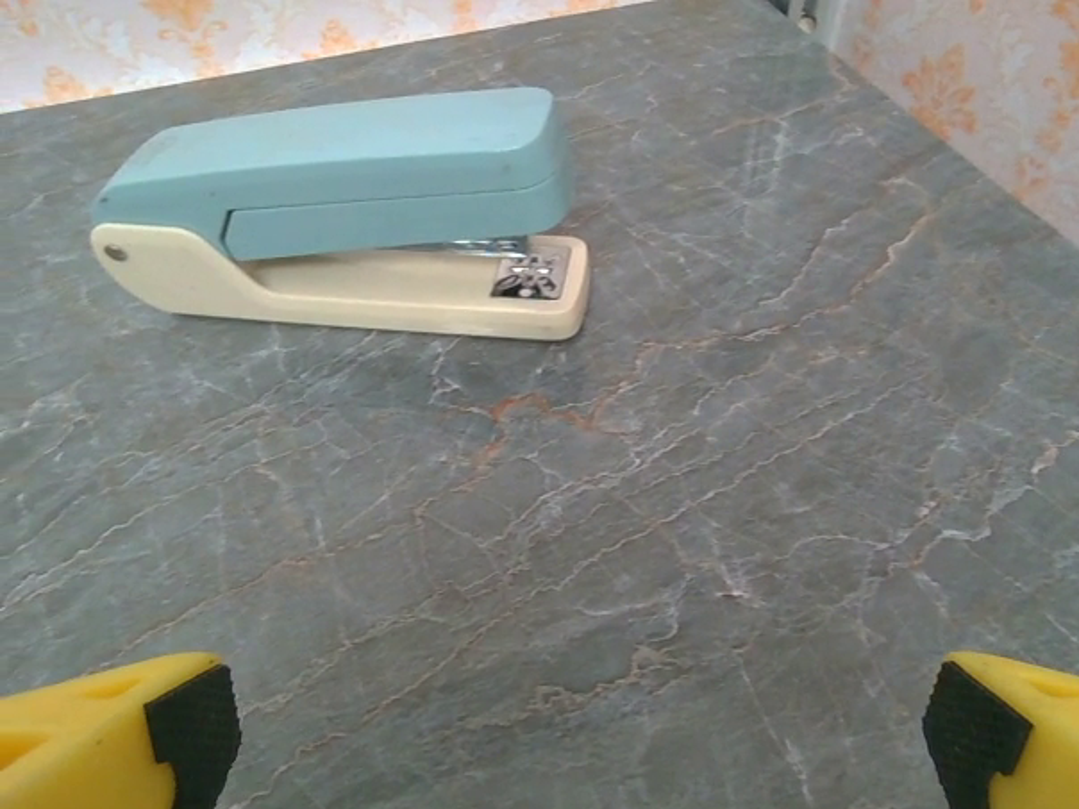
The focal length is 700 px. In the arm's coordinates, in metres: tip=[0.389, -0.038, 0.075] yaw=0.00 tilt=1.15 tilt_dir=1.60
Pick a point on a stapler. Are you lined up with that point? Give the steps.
Stapler: at (349, 204)
Where the gripper would land if lowered vertically: (598, 790)
Offset right in the picture ≈ -0.065 m
Offset up in the picture ≈ 0.138 m
Picture right, in the arm's axes = (cos(yaw), sin(yaw)) = (cos(0.00), sin(0.00)) = (1.000, 0.000)
Picture up, in the arm's axes = (-sin(yaw), cos(yaw)) = (0.000, 1.000)
Move = offset right · picture right + offset up · picture up = -0.065 · (1.000, 0.000) + 0.138 · (0.000, 1.000) = (-0.065, 0.138) m
Target = tip + move = (0.389, -0.038) + (-0.065, 0.138) = (0.324, 0.100) m
Length of the move = √((-0.065)² + 0.138²) = 0.153 m
Lined up (within 0.02 m)? 0.153 ≥ 0.02, so no
